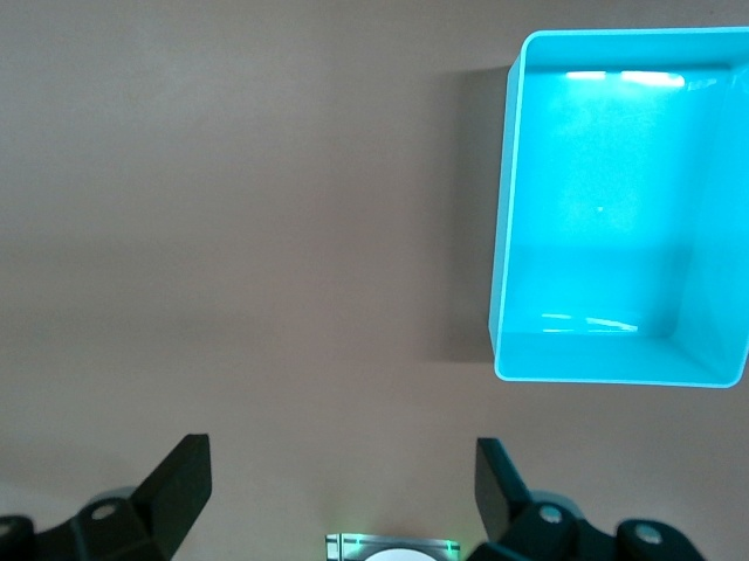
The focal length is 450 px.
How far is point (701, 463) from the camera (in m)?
0.583
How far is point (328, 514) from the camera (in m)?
0.655
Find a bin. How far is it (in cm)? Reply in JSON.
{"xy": [620, 282], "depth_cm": 52.1}
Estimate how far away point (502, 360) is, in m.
0.483
